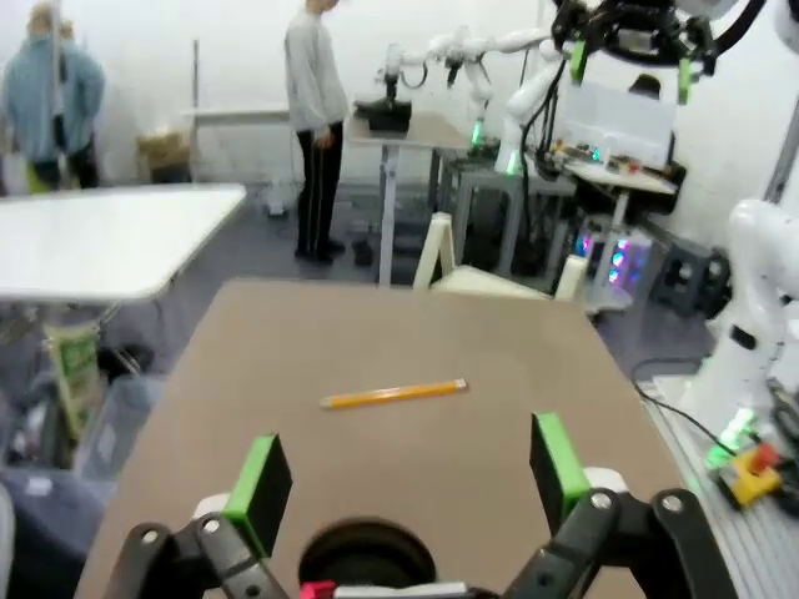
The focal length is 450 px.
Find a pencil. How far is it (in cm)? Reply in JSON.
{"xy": [393, 396], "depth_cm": 51.5}
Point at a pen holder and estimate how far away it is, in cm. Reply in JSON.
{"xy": [367, 554], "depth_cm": 27.1}
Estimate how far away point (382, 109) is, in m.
1.997
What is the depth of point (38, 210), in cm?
97.9
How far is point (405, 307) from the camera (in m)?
0.694
